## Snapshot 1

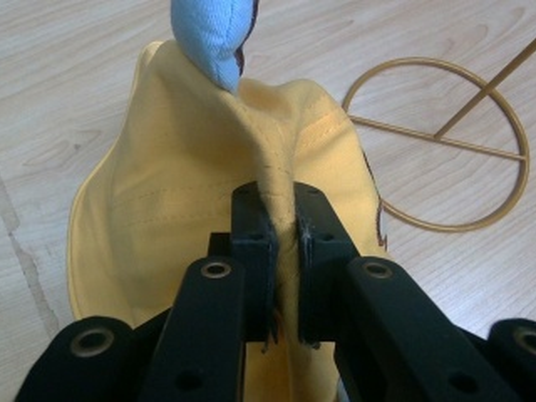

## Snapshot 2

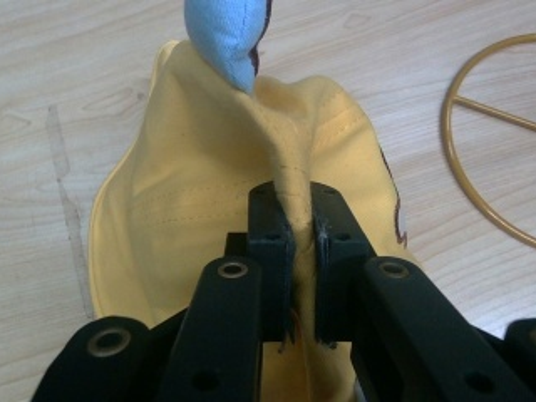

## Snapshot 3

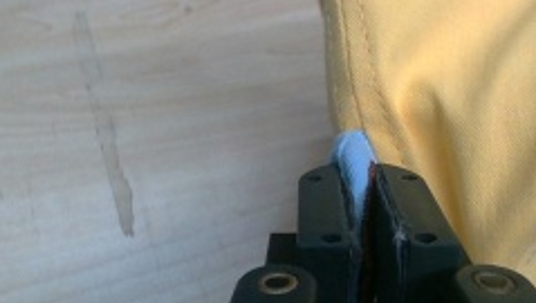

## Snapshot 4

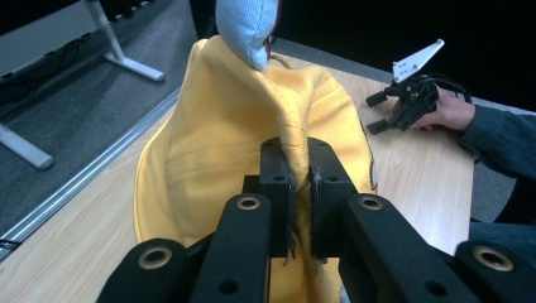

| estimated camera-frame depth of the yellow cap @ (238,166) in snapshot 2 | 131mm |
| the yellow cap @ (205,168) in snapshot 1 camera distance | 133mm |
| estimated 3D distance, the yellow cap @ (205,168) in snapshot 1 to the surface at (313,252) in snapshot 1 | 67mm |
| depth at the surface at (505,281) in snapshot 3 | 69mm |
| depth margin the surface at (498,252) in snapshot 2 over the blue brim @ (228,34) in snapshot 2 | 133mm |
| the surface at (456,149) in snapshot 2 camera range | 242mm |
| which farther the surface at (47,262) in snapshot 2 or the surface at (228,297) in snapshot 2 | the surface at (47,262) in snapshot 2 |
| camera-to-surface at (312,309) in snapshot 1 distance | 83mm |
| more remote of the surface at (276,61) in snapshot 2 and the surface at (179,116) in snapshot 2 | the surface at (276,61) in snapshot 2 |
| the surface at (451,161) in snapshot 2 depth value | 238mm |
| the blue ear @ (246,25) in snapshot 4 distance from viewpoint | 93mm |
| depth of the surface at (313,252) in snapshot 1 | 80mm |
